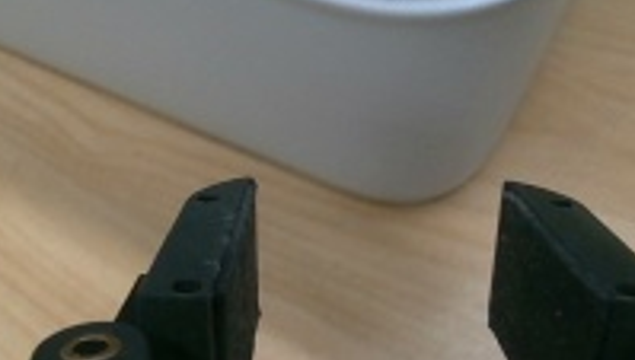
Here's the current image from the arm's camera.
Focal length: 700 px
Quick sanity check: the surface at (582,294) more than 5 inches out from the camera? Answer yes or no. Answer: No
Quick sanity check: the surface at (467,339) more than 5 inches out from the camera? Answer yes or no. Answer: Yes
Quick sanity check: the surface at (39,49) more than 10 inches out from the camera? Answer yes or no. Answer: No
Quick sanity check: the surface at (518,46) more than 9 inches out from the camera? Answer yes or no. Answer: No
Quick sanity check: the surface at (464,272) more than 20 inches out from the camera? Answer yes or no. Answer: No
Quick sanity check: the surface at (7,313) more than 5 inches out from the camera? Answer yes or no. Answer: Yes
